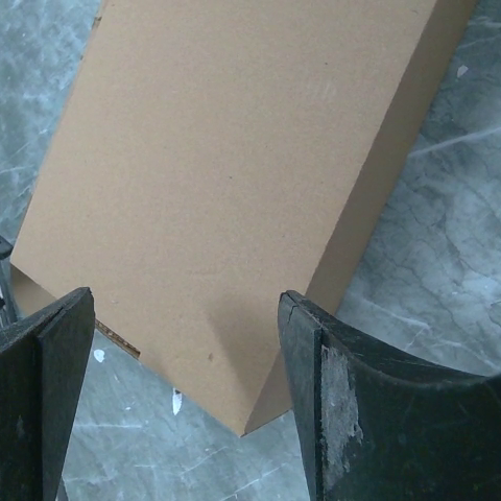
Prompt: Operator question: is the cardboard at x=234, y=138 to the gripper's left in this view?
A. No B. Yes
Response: A.

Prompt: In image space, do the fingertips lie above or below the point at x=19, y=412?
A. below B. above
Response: B.

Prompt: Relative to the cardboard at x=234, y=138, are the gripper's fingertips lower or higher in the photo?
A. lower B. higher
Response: A.

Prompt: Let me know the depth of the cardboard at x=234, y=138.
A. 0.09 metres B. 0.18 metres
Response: B.

